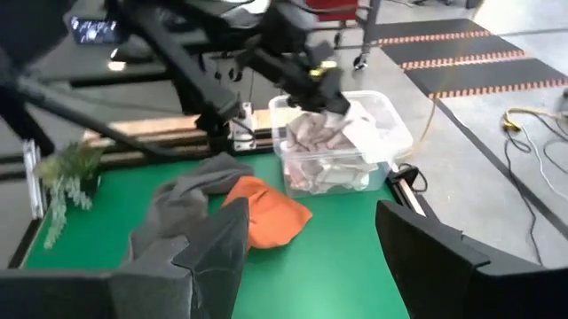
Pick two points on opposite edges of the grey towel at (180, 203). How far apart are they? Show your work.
Real span ≈ 27.5 cm
Edges: (129, 250), (231, 157)
Apparent span = sqrt((231 - 129)^2 + (250 - 157)^2) = 138 px
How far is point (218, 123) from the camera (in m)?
0.621
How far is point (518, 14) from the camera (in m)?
3.732
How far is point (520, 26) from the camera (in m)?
3.470
